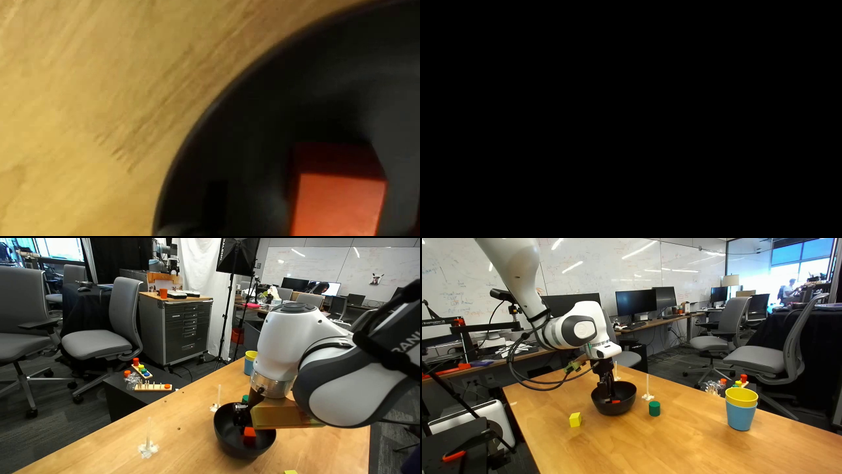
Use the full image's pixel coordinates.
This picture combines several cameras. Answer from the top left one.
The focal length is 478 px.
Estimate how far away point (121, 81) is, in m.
0.193
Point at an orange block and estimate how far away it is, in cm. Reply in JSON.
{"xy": [338, 209], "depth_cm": 17.3}
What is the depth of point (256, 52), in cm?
18.5
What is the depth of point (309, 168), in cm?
17.2
